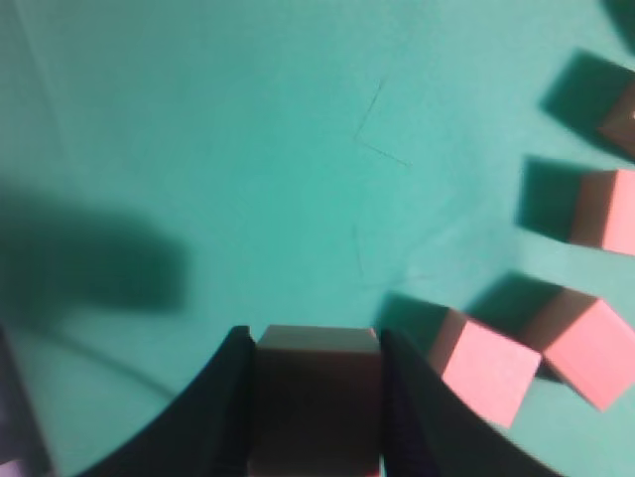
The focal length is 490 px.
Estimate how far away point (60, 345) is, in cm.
22.7
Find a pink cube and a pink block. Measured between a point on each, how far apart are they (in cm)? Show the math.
Pink cube: pixel (585, 342), depth ≈ 18.3 cm
Pink block: pixel (488, 368), depth ≈ 18.6 cm
Offset in the image plane ≈ 3.7 cm
Depth offset = 18.6 - 18.3 = 0.3 cm
Straight-line distance = √(offset in the image plane² + depth offset²) = √(3.7² + 0.3²) = 3.7 cm
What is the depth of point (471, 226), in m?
0.213
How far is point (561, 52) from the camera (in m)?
0.213
